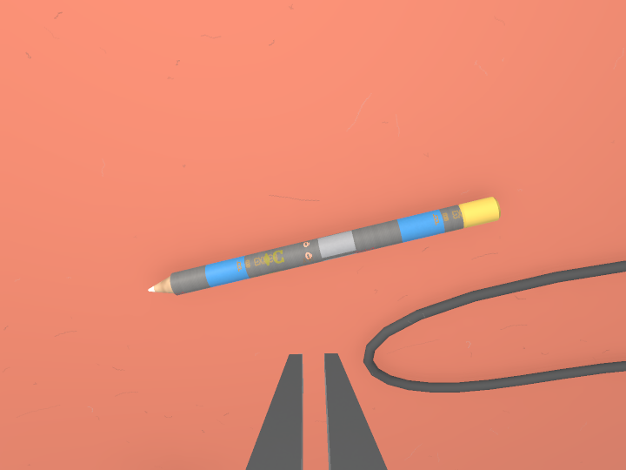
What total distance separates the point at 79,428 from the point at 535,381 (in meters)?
0.23

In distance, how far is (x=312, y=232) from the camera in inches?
7.49

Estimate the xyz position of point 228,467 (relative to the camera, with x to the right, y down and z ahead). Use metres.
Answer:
(-0.046, 0.127, 0.257)

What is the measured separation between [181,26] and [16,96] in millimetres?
63

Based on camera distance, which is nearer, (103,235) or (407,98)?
(407,98)

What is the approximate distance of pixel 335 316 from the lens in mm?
210

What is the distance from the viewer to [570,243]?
19.5cm

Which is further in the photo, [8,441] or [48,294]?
[8,441]

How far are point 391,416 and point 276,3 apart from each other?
0.20m

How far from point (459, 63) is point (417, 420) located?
17.5 cm

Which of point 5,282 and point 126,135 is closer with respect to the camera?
point 126,135

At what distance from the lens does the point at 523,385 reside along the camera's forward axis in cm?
23.3

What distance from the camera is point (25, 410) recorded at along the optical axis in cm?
23.3

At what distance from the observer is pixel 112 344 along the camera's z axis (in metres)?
0.21

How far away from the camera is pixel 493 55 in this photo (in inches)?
6.29

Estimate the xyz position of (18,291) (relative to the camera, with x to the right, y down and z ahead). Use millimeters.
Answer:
(-125, 24, 200)

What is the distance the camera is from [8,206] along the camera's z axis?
0.18 metres
